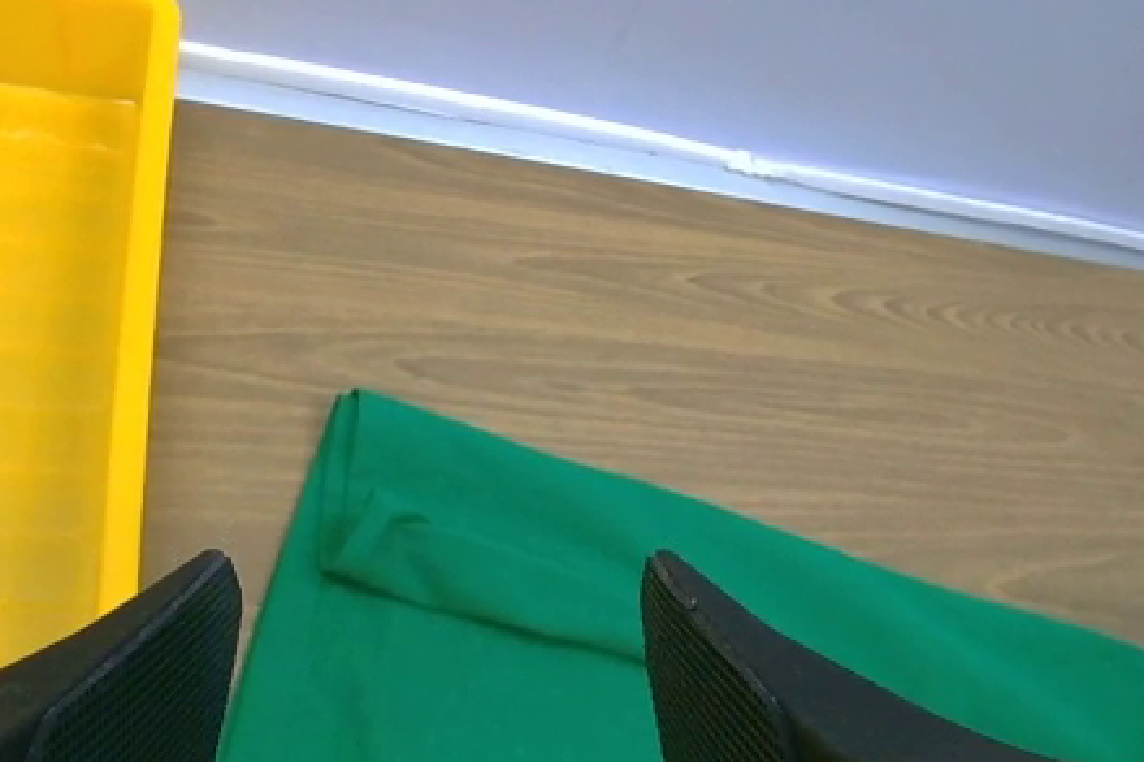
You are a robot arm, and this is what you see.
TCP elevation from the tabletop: 24.6 cm
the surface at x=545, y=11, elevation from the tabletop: 5.7 cm
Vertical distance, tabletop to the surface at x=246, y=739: 0.0 cm
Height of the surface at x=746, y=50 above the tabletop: 6.2 cm
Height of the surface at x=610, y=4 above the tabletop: 6.9 cm
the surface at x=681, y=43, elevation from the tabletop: 5.7 cm
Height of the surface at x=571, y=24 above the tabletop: 5.3 cm
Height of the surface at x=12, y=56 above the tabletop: 1.9 cm
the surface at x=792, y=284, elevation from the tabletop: 0.0 cm
